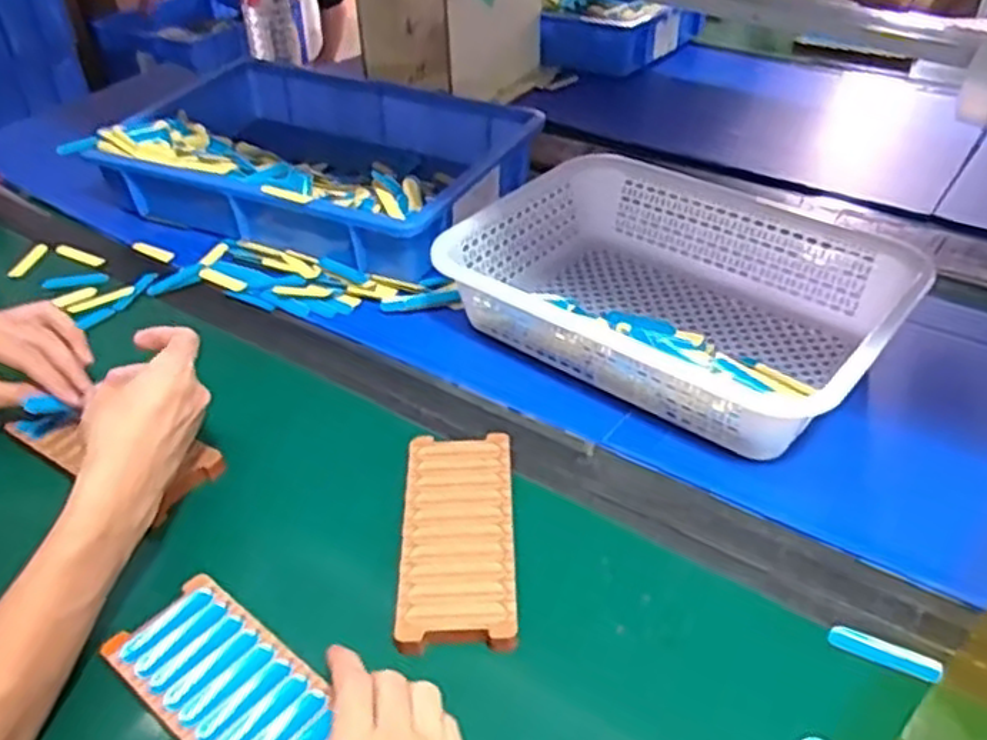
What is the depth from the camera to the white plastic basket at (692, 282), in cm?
73.4
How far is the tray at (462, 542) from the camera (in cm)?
57.6
